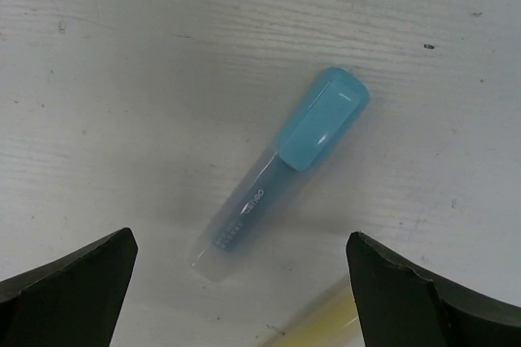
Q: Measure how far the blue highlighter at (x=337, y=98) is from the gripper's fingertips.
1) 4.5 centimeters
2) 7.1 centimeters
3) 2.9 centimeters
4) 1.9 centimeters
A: 2
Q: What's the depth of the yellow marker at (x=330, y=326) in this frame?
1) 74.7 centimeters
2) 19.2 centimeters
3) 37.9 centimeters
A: 2
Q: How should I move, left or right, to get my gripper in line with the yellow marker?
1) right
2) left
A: 1
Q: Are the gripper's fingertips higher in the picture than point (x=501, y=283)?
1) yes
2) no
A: 1
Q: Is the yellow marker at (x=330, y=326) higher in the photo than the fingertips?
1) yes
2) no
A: 2
